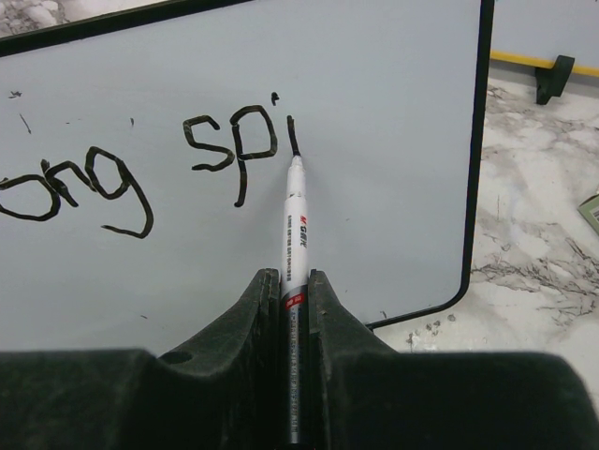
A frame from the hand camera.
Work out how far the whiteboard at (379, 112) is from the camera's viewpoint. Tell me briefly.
Close to 188 millimetres.
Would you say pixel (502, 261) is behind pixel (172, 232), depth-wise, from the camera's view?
yes
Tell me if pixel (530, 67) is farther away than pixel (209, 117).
yes
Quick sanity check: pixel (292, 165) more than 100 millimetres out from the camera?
yes
